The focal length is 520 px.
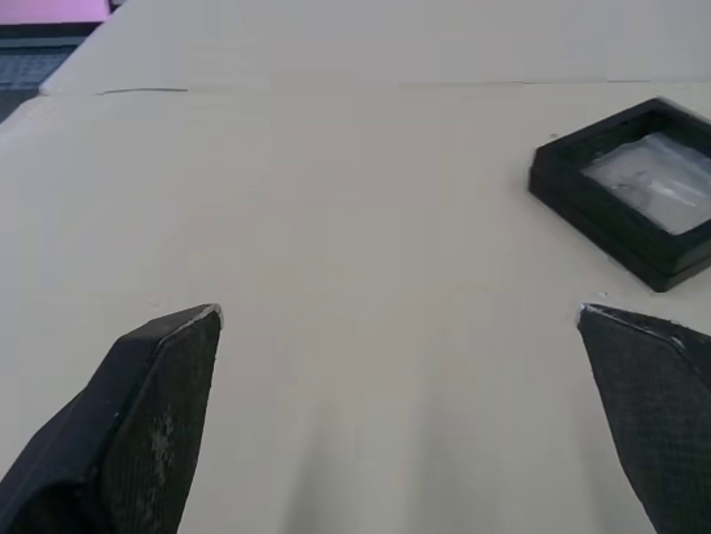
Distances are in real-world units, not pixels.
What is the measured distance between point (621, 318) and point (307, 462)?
9.4 centimetres

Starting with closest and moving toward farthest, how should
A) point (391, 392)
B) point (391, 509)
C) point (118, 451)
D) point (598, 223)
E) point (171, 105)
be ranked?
point (118, 451)
point (391, 509)
point (391, 392)
point (598, 223)
point (171, 105)

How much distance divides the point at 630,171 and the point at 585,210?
40mm

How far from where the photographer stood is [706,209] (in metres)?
0.189

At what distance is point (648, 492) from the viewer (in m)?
0.077

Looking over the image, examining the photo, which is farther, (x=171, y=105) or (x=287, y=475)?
(x=171, y=105)

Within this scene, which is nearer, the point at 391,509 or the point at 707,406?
the point at 707,406

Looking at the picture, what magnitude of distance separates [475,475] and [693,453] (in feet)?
0.256

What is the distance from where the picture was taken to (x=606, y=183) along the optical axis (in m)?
0.205

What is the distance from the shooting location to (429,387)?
15.8cm

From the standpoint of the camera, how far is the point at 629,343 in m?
0.082

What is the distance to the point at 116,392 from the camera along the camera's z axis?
2.50 inches

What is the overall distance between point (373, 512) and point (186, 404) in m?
0.075

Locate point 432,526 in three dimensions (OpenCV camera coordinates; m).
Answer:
(0.019, 0.066, 0.130)

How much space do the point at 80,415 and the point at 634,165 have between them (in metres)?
0.220

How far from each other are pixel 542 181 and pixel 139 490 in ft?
0.604

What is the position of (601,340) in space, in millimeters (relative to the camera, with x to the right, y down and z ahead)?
(44, 13, 91)

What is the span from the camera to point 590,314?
0.308 ft

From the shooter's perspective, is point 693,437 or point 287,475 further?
point 287,475

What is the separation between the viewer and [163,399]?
0.071 metres

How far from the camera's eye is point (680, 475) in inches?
2.73

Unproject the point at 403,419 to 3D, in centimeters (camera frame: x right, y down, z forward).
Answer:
(1.4, 4.4, 15.1)

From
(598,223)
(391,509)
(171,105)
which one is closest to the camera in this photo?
(391,509)
